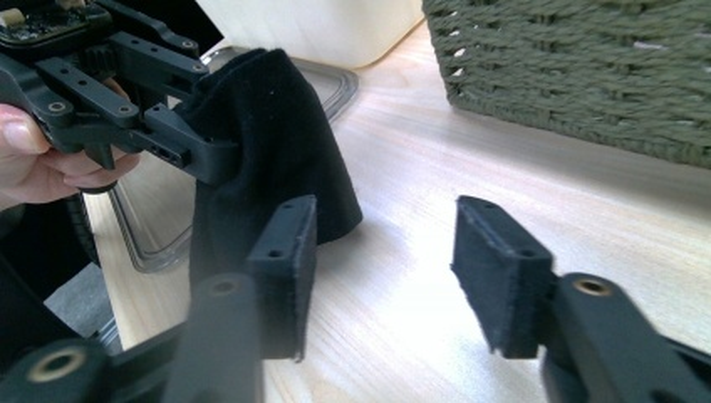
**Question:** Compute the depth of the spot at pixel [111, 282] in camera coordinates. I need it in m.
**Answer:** Maybe 0.246 meters.

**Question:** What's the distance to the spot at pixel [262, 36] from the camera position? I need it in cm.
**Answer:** The camera is 35.9 centimeters from the spot at pixel [262, 36].

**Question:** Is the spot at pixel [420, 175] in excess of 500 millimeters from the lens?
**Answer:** no

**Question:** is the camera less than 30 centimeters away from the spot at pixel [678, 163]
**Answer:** yes

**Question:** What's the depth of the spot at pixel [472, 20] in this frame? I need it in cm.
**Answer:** 16.2 centimeters, roughly.

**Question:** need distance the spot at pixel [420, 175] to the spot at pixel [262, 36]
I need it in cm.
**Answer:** I'd say 25.7 centimeters.

